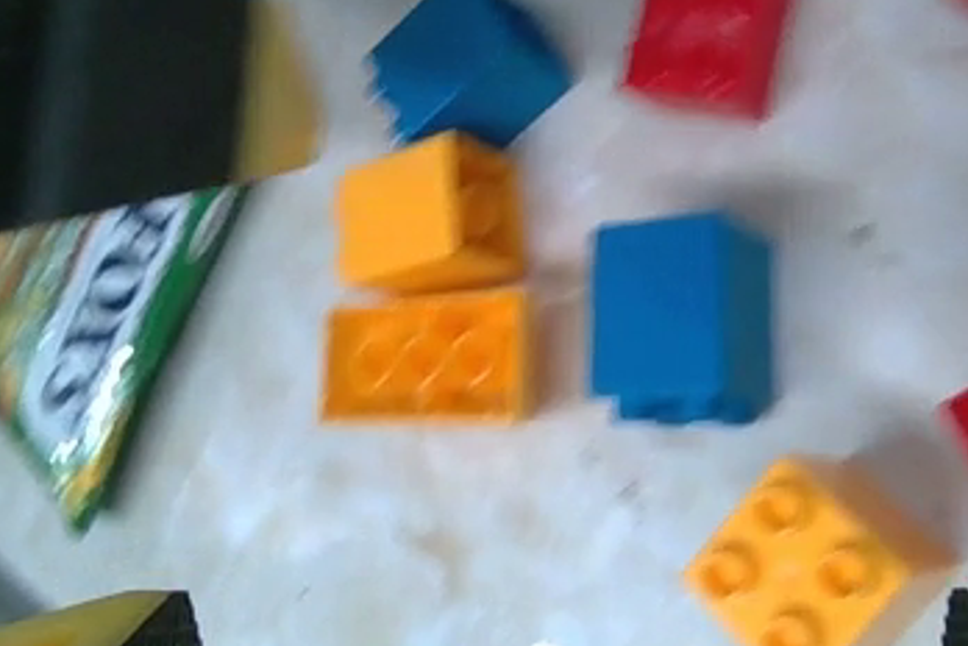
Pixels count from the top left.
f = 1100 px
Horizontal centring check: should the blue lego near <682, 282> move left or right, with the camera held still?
left
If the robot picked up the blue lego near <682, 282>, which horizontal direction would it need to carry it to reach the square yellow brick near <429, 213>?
left
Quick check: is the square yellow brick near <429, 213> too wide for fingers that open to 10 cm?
Nope
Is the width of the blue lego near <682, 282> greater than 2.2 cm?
Yep
